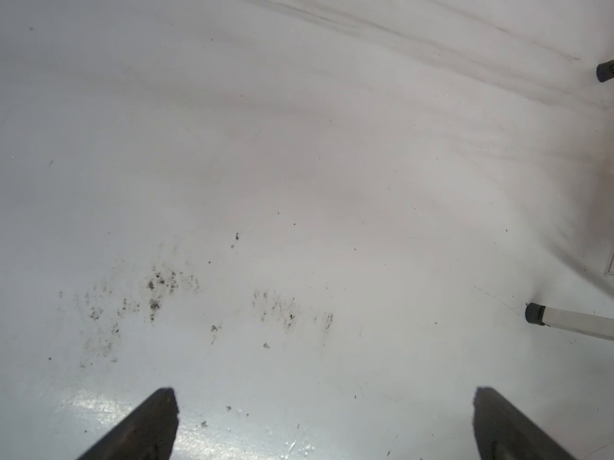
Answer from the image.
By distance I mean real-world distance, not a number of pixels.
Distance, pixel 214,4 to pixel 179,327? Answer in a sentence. A string stretched from pixel 214,4 to pixel 179,327 would measure 6.5 inches.
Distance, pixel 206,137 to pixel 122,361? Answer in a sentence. A string stretched from pixel 206,137 to pixel 122,361 would measure 4.6 inches.
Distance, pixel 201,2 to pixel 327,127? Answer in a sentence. A string stretched from pixel 201,2 to pixel 327,127 would measure 3.6 inches.
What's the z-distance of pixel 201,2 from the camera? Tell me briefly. The z-distance from the camera to pixel 201,2 is 6.8 inches.
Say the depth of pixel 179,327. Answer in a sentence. The estimated depth of pixel 179,327 from the camera is 6.7 inches.
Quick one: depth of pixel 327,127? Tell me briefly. The distance between the lens and pixel 327,127 is 7.7 inches.
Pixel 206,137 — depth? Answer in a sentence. The distance between the camera and pixel 206,137 comes out to 6.8 inches.
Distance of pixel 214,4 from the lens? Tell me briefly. The distance from the camera to pixel 214,4 is 6.9 inches.
